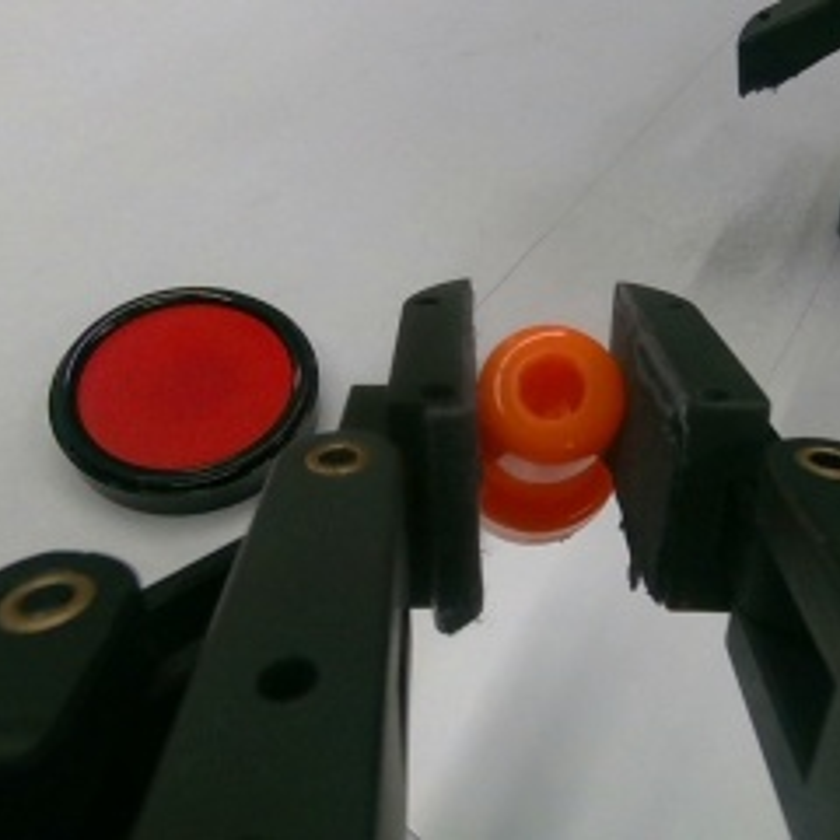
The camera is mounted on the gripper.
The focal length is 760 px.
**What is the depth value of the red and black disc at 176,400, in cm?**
around 20.0 cm

